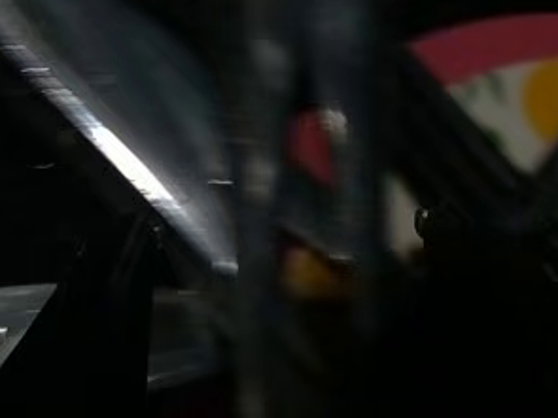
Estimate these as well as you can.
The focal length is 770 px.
**What's the distance from my viewpoint to pixel (173,260), in centimetres?**
12.0

**How far is pixel (210,275) located from pixel (231,330), in centimetres?**
0.9

**What's the camera depth reading for pixel (227,207), in centimetres?**
12.2

**Going by depth from the camera, is pixel (188,373) the nearer one relative to pixel (169,48)? Write 1 for yes and 0 for no.**
1

